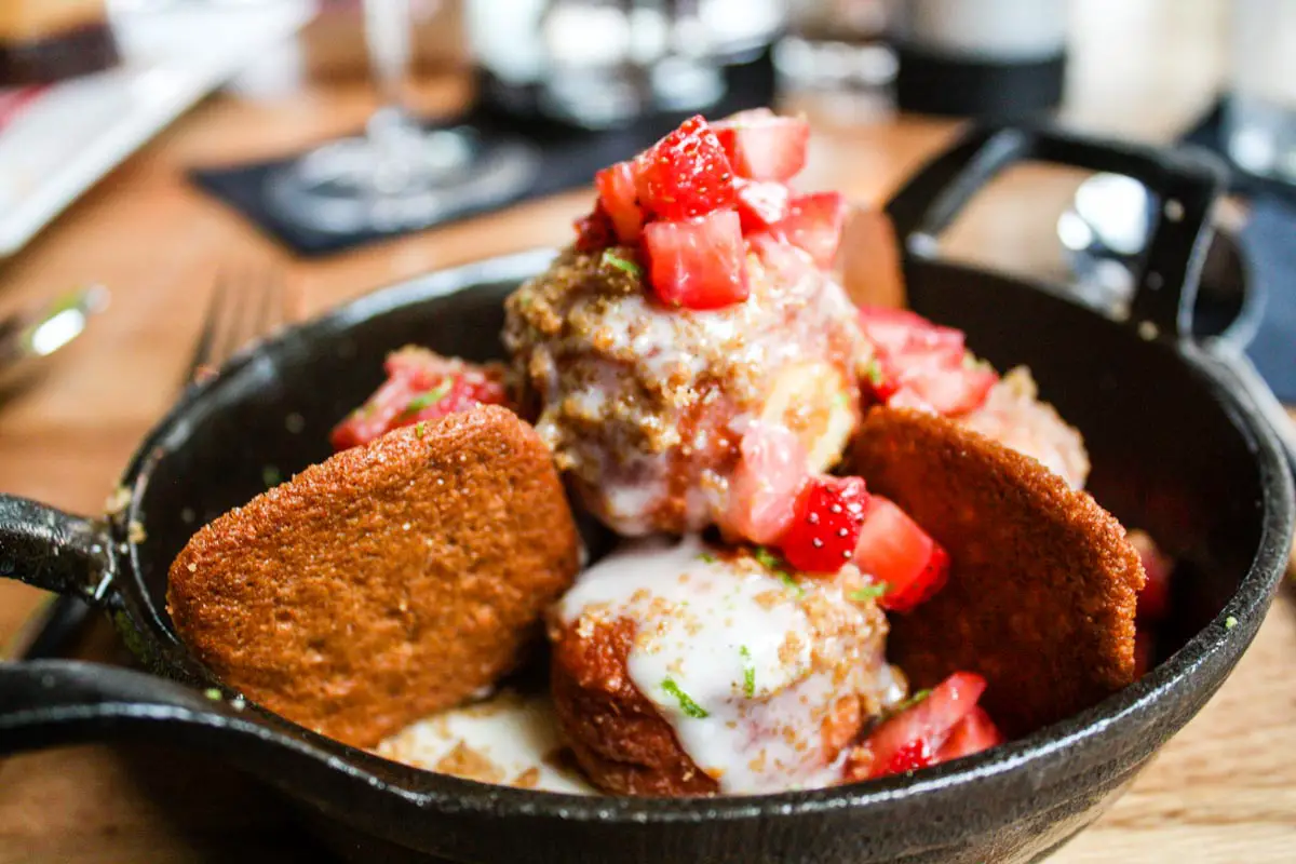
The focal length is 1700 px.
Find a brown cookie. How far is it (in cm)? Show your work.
Position in the image: (381, 578)
Endpoints: (199, 656), (564, 496)
Size in pixels = √((564 - 199)² + (656 - 496)²) = 399 px
True size ≈ 4.8 cm
Distance = focal length · true size / size in pixels = 1700 · 4.8 / 399 = 20.5 cm
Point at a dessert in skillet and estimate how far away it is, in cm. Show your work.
Position in the image: (721, 499)
Endpoints: (177, 561), (1149, 545)
Size in pixels = √((1149 - 177)² + (561 - 545)²) = 972 px
True size ≈ 12.0 cm
Distance = focal length · true size / size in pixels = 1700 · 12.0 / 972 = 21.0 cm
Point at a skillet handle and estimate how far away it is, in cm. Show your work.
Position in the image: (1048, 144)
Endpoints: (920, 170), (1211, 232)
Size in pixels = √((1211 - 920)² + (232 - 170)²) = 298 px
True size ≈ 4.4 cm
Distance = focal length · true size / size in pixels = 1700 · 4.4 / 298 = 25.1 cm
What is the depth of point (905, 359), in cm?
23.2
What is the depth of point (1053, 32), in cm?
46.5
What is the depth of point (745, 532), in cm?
21.3
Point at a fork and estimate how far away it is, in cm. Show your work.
Position in the image: (218, 343)
Endpoints: (31, 658), (265, 270)
Size in pixels = √((265 - 31)² + (658 - 270)²) = 453 px
True size ≈ 8.5 cm
Distance = focal length · true size / size in pixels = 1700 · 8.5 / 453 = 31.9 cm
